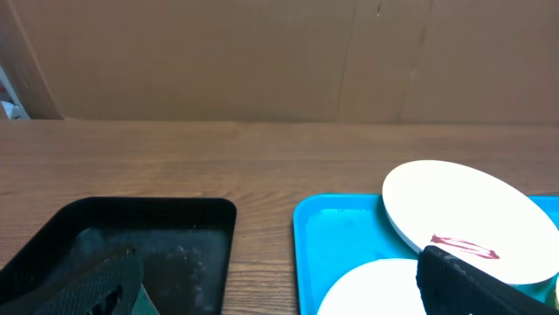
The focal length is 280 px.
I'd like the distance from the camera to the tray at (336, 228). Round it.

34 centimetres.

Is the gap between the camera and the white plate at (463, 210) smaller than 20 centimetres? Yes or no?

No.

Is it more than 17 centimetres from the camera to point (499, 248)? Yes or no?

Yes.

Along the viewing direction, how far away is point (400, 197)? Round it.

36 centimetres.

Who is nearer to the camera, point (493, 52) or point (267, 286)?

Point (267, 286).

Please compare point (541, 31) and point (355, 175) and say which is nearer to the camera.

Point (355, 175).

